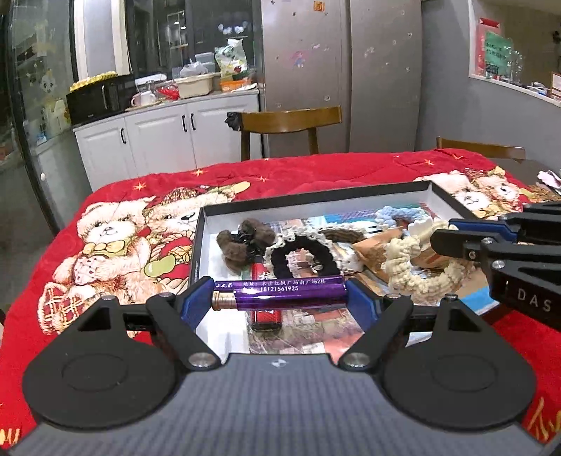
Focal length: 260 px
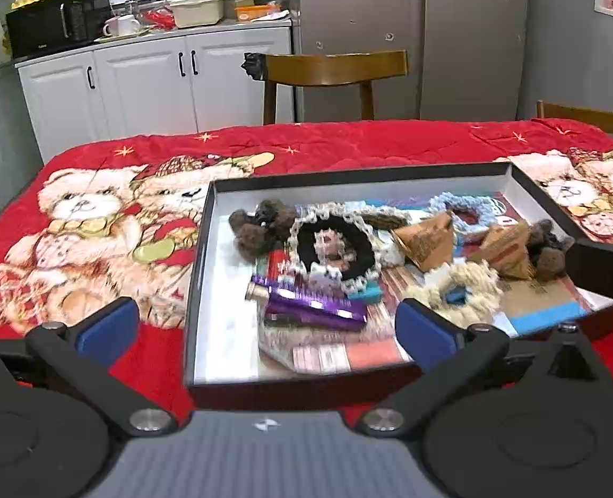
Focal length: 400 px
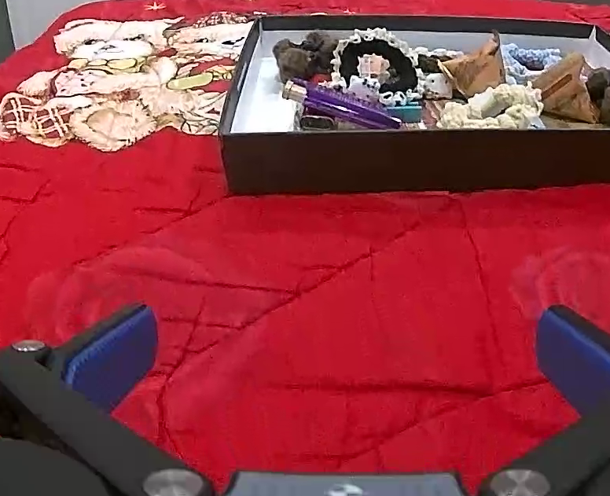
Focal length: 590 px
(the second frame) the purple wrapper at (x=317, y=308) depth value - 25.4 cm
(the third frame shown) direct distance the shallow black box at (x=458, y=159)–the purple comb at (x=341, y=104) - 9.1 cm
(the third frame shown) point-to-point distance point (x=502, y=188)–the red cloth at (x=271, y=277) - 15.1 cm
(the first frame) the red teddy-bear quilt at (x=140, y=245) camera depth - 30.2 cm
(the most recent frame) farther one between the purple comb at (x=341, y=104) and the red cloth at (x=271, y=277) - the purple comb
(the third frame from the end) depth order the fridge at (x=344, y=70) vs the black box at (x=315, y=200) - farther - the fridge
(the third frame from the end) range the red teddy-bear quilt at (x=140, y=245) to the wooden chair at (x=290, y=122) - 85.7 cm
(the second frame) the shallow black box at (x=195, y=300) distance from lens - 25.0 cm
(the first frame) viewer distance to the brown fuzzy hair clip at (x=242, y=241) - 25.3 cm
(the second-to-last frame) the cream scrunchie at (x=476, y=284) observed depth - 25.2 cm
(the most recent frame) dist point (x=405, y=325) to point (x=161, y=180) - 18.6 cm
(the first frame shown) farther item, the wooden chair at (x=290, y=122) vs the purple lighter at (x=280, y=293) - the wooden chair
